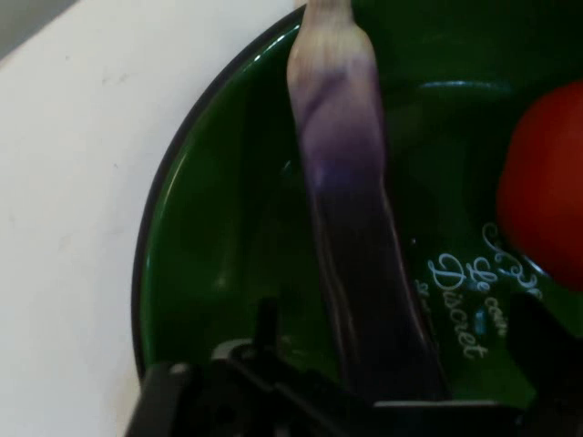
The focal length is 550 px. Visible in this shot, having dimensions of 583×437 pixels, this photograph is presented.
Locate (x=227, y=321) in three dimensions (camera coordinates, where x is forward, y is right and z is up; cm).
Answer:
(20.9, -2.5, -3.9)

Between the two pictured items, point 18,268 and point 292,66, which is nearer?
point 292,66

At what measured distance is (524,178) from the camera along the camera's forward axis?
168 mm

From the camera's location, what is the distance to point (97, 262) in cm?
22.4

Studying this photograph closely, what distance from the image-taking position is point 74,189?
22.6cm

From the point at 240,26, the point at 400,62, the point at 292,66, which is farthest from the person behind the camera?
the point at 240,26

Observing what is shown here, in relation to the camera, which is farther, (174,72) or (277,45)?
(174,72)

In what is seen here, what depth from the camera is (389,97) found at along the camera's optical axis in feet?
0.670

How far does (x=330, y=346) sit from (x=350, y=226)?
0.054m

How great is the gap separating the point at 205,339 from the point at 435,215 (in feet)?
0.318

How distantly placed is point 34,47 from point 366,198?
0.506 ft

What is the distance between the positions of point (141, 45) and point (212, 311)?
0.111m

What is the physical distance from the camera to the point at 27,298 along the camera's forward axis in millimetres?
226

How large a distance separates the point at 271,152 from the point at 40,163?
98mm

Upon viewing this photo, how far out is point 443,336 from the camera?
204 millimetres

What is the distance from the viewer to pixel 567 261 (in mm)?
161

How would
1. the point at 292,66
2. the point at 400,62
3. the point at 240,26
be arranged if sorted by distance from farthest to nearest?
1. the point at 240,26
2. the point at 400,62
3. the point at 292,66

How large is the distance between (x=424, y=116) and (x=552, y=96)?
0.148 ft

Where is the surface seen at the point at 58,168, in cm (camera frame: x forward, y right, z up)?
(22.7, -9.5, 2.0)

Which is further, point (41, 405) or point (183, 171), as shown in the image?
point (41, 405)

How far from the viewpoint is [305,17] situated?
7.04 inches

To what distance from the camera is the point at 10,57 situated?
23.1 centimetres

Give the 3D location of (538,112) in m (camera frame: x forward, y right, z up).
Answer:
(0.172, 0.076, 0.033)
